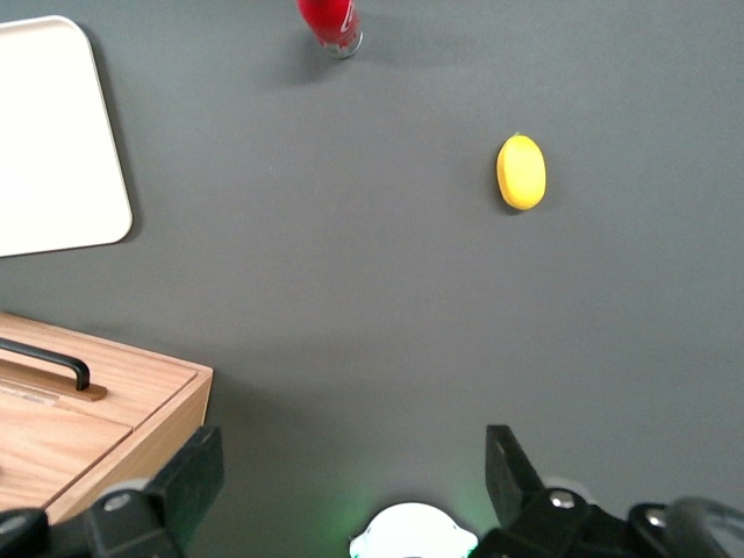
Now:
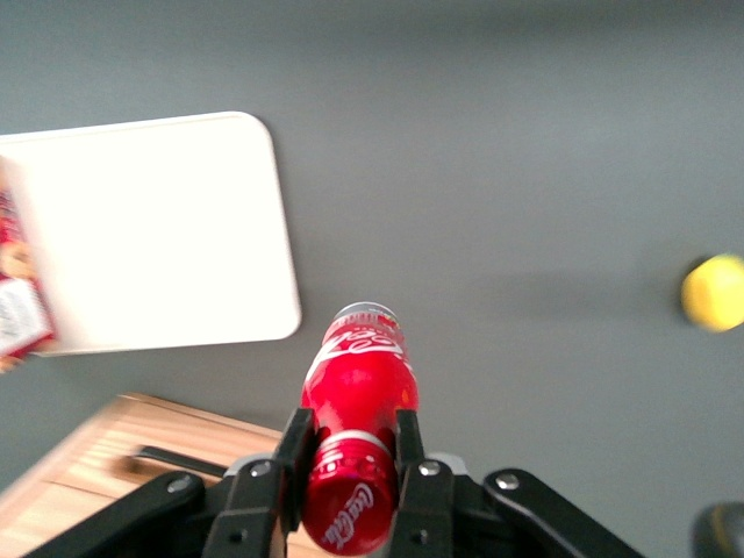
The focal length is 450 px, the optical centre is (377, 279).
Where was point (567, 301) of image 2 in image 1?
[379, 196]
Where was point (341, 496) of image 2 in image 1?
moved
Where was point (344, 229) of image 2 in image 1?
[164, 131]
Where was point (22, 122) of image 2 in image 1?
out of view
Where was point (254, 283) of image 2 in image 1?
[86, 187]
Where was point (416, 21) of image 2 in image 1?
out of view
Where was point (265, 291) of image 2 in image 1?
[97, 195]
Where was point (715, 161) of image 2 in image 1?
[497, 49]
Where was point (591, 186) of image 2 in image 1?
[384, 79]
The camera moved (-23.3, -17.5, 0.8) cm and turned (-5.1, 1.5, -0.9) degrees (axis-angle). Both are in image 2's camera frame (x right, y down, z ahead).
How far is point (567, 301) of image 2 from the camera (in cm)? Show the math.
Same point in image 1: (379, 196)
Lens distortion: small
Without the rotation = (379, 196) rotated by (5.1, -1.5, 0.9) degrees = (369, 154)
Parallax in x = 369 - 567 = -198 px
Pixels from centre = 369 - 377 = -8 px
Depth = (focal length * move right - pixels from centre * move ahead) / parallax = (450 * (-23.3) - (-8) * 0.8) / (-198) = (-10485 - (-6.4)) / (-198) = -10478.6 / (-198) = 52.9 cm
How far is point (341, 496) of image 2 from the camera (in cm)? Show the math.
Same point in image 1: it moved, so can't triangulate
Depth ≈ 11.6 cm
